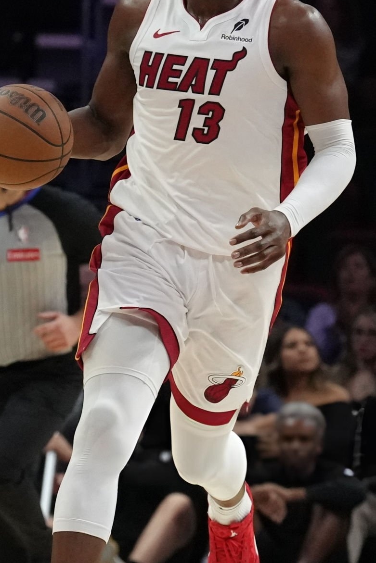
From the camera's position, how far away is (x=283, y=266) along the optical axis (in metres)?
9.20

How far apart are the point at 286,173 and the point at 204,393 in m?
0.69

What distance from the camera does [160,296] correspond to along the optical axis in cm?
874

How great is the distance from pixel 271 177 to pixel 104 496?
4.65 feet

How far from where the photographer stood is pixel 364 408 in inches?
658

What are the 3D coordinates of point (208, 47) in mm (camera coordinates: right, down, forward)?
(57, -661, 9078)

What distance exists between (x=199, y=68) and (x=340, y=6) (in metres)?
16.1

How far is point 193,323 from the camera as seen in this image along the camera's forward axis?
903 cm

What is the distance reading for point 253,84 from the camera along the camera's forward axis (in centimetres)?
902

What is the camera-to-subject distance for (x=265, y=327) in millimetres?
9297

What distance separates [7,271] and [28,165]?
449 centimetres

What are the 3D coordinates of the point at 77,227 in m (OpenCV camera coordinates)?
(-0.46, -0.22, 13.27)

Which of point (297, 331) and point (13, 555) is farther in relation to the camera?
point (297, 331)

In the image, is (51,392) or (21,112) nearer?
(21,112)

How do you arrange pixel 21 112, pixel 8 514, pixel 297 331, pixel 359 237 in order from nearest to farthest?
1. pixel 21 112
2. pixel 8 514
3. pixel 297 331
4. pixel 359 237

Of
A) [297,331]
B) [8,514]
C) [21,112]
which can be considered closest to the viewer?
[21,112]

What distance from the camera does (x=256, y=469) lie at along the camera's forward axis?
17033 millimetres

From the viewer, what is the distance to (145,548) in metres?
16.5

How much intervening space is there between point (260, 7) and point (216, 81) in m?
0.37

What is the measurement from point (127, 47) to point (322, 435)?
741 cm

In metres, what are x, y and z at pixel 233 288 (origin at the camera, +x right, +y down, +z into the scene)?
(0.13, 0.02, 8.99)

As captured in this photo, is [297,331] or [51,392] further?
[297,331]

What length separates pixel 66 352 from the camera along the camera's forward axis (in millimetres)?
13203
